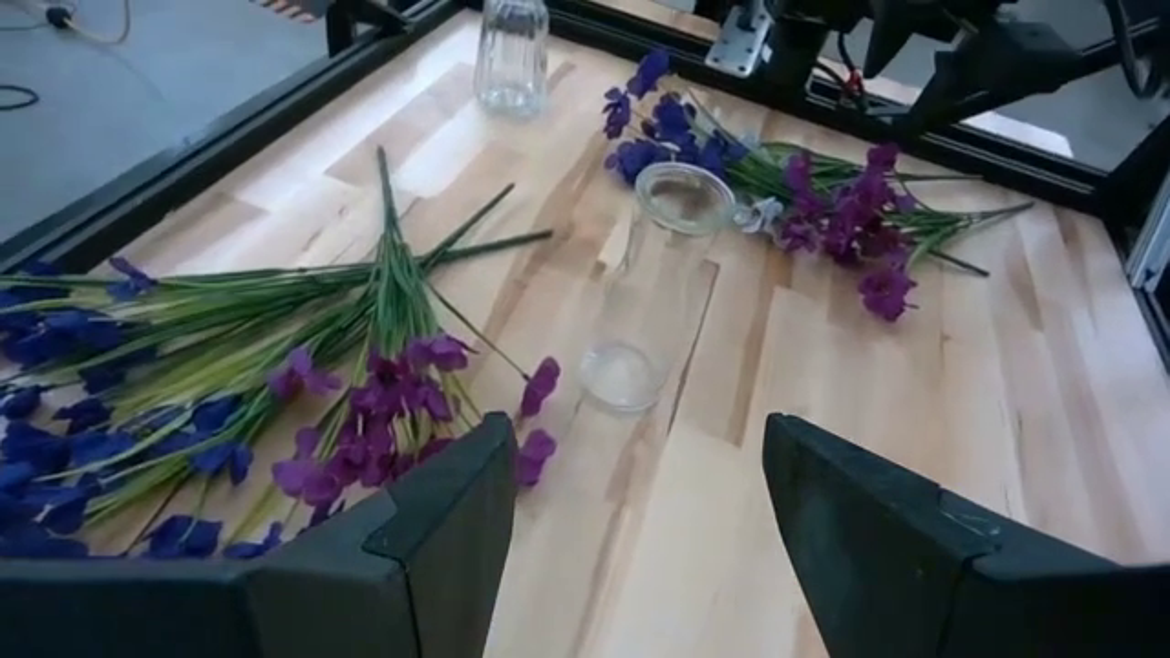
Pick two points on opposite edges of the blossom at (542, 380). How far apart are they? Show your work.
Physical span ≈ 3.4 cm
Edge pixels: (521, 410), (556, 362)
Span in pixels = √((556 - 521)² + (410 - 362)²) = 59 px
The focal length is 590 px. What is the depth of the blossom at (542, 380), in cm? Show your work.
Depth = focal length · physical span / span in pixels = 590 · 3.4 / 59 = 34.0 cm
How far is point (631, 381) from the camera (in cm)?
37.1
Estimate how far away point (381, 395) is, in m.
0.272
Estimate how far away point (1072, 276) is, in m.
0.532
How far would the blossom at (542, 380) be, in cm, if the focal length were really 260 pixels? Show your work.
Depth = focal length · physical span / span in pixels = 260 · 3.4 / 59 = 15.0 cm
